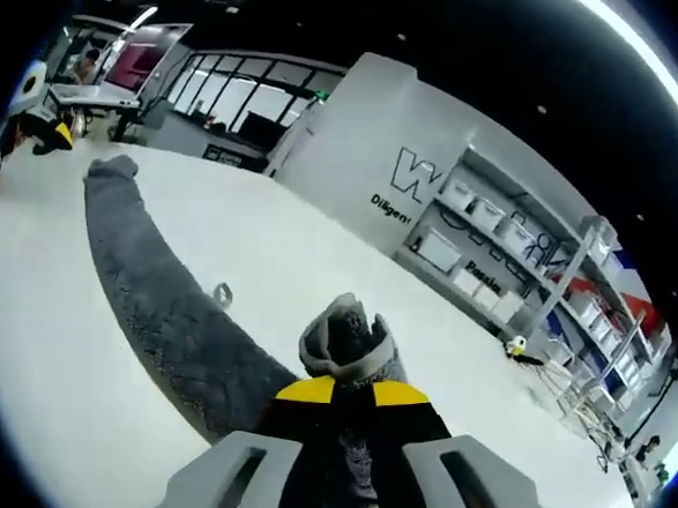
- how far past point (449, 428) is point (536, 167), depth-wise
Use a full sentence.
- The depth offset of point (536, 167) relative to point (449, 428) is 1.79 m.
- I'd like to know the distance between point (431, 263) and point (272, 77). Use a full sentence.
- distance from point (431, 263) to point (272, 77) is roughly 4.12 m
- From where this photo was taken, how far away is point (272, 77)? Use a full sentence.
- Along the camera's viewing axis, point (272, 77) is 3.47 m out.
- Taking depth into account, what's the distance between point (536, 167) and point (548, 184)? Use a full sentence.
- A straight line from point (536, 167) to point (548, 184) would be 0.24 m long.
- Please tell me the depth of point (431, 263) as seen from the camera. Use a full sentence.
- The camera depth at point (431, 263) is 2.17 m.
